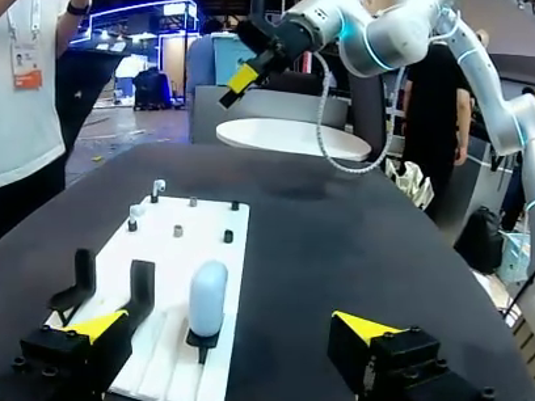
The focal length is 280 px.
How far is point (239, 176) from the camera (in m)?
0.530
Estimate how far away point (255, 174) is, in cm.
54.6
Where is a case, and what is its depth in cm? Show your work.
Location: (206, 294)
Endpoints: (188, 310), (224, 313)
Size in pixels = √((224 - 188)² + (313 - 310)²) = 36 px
True size ≈ 2.3 cm
Depth = focal length · true size / size in pixels = 280 · 2.3 / 36 = 17.9 cm
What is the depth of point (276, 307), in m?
0.233
